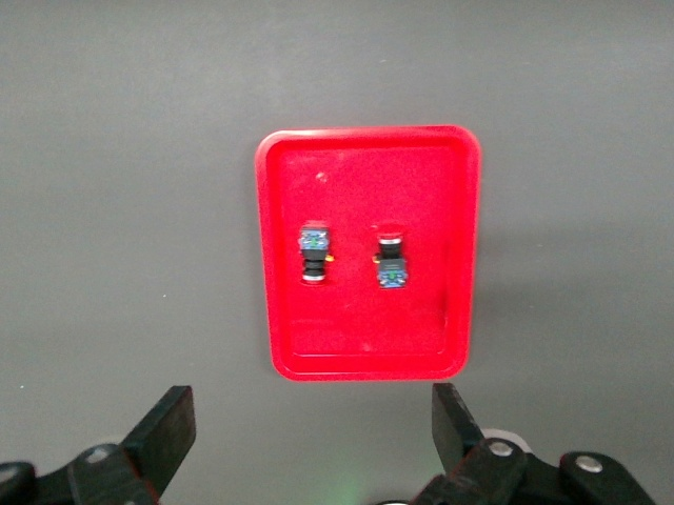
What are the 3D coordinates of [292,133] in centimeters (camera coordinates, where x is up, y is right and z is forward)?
(14.8, -5.7, 48.6)

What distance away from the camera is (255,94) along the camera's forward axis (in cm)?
49.1

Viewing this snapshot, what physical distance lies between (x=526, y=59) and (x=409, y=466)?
591 millimetres

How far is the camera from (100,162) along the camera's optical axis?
20.35 inches

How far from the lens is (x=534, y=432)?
610 mm

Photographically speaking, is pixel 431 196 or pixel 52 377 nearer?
pixel 431 196

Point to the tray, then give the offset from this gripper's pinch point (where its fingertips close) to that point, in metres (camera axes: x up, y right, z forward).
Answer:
(368,180), offset (0.159, 0.045, 0.351)

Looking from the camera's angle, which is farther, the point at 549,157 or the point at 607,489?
the point at 549,157

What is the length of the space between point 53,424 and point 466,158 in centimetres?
71.9

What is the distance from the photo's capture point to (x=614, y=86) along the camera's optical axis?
0.48 metres

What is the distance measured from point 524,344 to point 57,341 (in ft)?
2.20

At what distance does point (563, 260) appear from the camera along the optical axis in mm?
537

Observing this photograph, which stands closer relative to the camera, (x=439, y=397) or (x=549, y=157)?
(x=439, y=397)

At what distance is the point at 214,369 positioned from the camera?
1.950 ft

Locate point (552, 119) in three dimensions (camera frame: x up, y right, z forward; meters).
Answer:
(0.167, 0.257, 0.490)

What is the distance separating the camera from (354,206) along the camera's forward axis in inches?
20.67

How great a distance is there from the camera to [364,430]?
2.022 feet

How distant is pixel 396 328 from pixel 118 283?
0.39 metres
